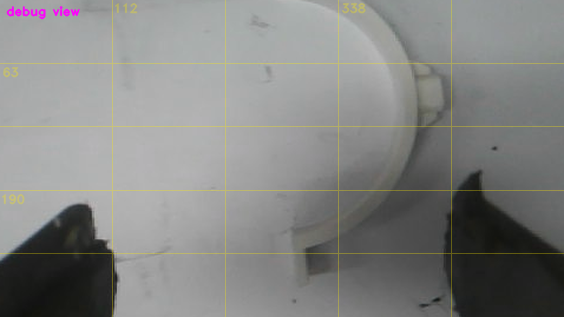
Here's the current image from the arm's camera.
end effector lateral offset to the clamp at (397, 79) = 6 cm to the right
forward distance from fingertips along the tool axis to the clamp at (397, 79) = 16 cm
